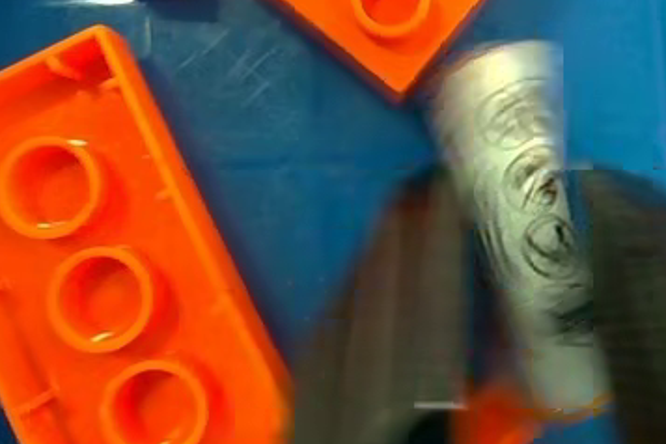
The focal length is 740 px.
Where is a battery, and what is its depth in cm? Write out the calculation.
Position in the image: (521, 213)
Endpoints: (489, 47), (544, 409)
Apparent size = √((544 - 489)² + (409 - 47)²) = 366 px
Real size ≈ 4.6 cm
Distance = focal length · real size / apparent size = 740 · 4.6 / 366 = 9.3 cm
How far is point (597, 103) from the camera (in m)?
0.11
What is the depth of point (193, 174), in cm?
10.6
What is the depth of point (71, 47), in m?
0.09
